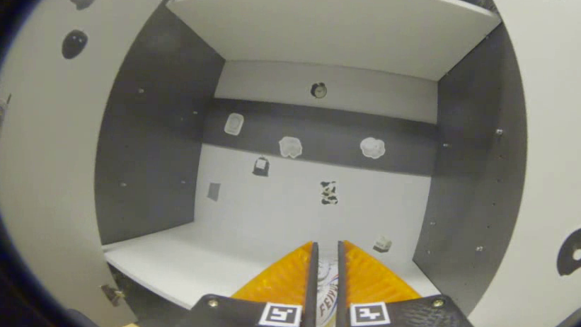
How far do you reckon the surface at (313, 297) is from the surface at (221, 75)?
53.1 cm.
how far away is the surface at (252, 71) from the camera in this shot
47.1 cm.
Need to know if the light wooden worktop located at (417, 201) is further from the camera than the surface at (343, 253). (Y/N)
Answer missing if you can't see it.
missing
